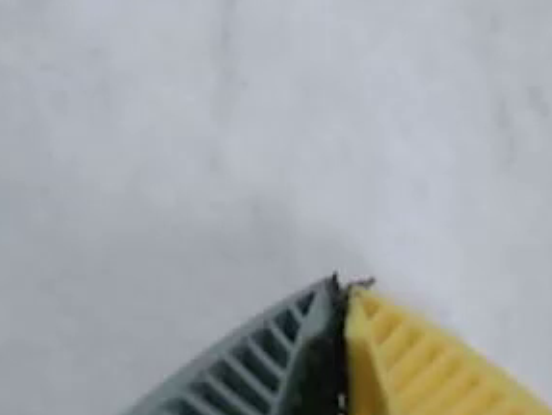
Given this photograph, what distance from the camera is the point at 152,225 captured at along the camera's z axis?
0.499ft

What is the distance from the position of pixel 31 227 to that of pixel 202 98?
3.7 centimetres

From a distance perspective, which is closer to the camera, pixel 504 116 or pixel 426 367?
pixel 426 367

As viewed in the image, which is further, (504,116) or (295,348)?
(504,116)

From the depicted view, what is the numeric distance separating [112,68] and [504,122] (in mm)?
69

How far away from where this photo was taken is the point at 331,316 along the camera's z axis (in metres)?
0.122

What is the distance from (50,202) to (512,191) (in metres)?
0.079

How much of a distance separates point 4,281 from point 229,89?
50mm

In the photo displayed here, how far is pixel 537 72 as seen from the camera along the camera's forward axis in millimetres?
139

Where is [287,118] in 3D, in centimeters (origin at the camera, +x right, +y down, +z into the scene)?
(0.2, -1.5, 14.8)

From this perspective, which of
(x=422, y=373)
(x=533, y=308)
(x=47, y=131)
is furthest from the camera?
(x=47, y=131)

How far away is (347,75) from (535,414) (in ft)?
0.227

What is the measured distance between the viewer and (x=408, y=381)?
0.355ft

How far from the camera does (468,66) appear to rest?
0.142 meters

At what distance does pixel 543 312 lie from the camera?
0.447 feet

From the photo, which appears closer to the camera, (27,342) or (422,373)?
(422,373)

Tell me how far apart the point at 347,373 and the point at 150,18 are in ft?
0.241

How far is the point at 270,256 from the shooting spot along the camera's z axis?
14.7 cm

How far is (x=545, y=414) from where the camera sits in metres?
0.098

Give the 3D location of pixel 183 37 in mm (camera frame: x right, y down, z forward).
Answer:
(-16, -30, 154)

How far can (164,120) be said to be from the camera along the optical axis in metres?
0.153

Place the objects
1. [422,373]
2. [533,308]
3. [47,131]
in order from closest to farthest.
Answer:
[422,373], [533,308], [47,131]

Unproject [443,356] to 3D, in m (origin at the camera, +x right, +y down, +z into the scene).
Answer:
(0.021, 0.019, 0.111)
